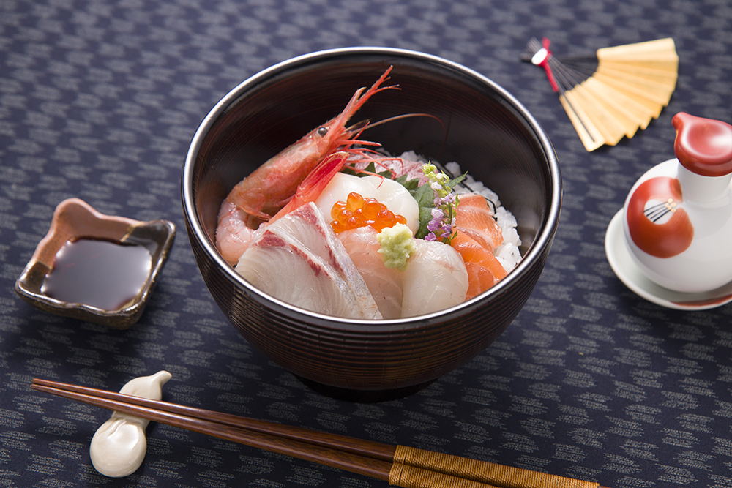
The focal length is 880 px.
### Give the depth of the salmon slice near [477, 263] relative to the camera. I need it in cm. Reply in plain English.
The camera is 34.4 centimetres from the salmon slice near [477, 263].

### In three-dimensional space, how far apart are the white ceramic chopstick rest near [126, 432] and the white fish sashimi slice near [307, 266], in cm? Reply in plain English.
They're about 10.8 centimetres apart.

### What's the range from the camera to the yellowtail sashimi slice near [375, 269], in cm? Reply in plain English.
About 33.1 centimetres.

### I want to know how far the white ceramic chopstick rest is from the camera. I need it in cm. Reply in plain English.
About 35.6 centimetres.

### How much distance separates the camera from the white fish sashimi slice near [307, 266], in cm? Reply in plain English.
Depth: 31.9 centimetres.

### What is the depth value of the whole red shrimp, in cm? Reply in plain English.
That's 37.4 centimetres.

### How far into the scene is the spot at pixel [506, 377], counting from the camera, in cm? Reply in plain English.
That's 38.6 centimetres.

